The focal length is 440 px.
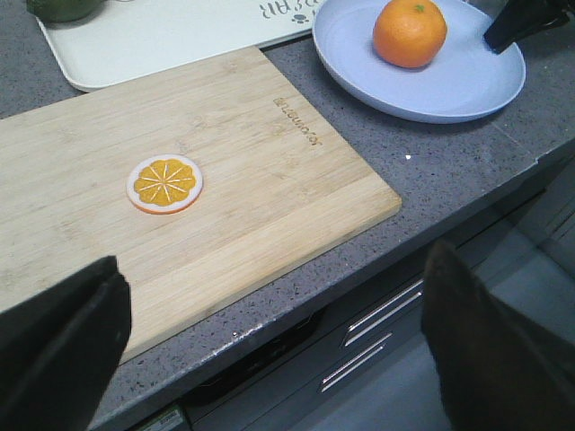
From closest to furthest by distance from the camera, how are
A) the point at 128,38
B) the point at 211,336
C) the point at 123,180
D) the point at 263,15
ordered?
1. the point at 211,336
2. the point at 123,180
3. the point at 128,38
4. the point at 263,15

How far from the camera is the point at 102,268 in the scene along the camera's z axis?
0.303ft

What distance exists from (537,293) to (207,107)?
3.845ft

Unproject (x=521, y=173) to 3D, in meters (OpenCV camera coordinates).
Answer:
(0.212, -0.020, 0.403)

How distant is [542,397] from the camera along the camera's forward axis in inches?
2.63

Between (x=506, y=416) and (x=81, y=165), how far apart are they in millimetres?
344

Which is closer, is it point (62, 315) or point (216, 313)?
point (62, 315)

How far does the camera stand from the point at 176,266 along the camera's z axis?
0.304m

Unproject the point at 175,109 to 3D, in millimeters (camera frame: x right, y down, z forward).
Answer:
(-101, -78, 397)

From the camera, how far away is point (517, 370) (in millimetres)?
72

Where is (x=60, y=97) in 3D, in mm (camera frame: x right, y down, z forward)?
(-212, -91, 413)

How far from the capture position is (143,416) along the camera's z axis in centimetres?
27.9

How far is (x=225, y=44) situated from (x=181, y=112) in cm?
12.7

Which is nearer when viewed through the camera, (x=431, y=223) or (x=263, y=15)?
(x=431, y=223)

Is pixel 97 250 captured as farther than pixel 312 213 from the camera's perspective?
No

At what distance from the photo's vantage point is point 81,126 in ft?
1.226

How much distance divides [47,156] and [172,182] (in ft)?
0.337

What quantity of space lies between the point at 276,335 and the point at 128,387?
4.04 inches

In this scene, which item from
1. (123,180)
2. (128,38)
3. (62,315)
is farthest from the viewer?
(128,38)

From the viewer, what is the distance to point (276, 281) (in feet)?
1.035

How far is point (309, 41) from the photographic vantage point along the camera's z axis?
0.506m

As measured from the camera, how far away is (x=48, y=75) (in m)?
0.430

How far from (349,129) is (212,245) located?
0.598 feet
